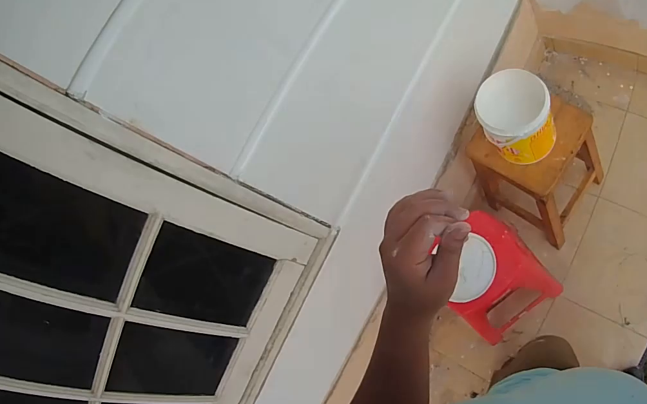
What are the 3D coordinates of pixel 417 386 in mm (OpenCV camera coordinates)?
(97, 198, 383)

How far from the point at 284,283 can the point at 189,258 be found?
120.1 centimetres

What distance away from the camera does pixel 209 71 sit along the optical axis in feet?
2.053

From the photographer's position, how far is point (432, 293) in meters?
0.345

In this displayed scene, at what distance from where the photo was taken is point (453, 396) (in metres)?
1.281

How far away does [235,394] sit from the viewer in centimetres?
89.2

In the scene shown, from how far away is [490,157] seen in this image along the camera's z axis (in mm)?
1009

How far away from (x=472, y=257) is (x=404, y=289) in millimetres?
686

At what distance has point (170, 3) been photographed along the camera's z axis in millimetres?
536

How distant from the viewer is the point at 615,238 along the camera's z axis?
1.069 meters

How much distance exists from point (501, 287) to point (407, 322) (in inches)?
26.22

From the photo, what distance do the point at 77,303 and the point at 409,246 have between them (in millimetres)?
588

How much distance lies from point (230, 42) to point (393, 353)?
54.3cm

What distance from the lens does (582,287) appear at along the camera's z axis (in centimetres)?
108.8

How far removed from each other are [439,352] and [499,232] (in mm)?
630

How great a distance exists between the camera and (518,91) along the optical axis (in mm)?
933

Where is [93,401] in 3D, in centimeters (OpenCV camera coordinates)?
(-47.2, 38.4, 62.3)

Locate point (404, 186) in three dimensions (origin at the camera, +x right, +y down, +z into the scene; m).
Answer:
(0.224, -0.044, 1.087)

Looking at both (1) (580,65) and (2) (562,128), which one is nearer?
(2) (562,128)
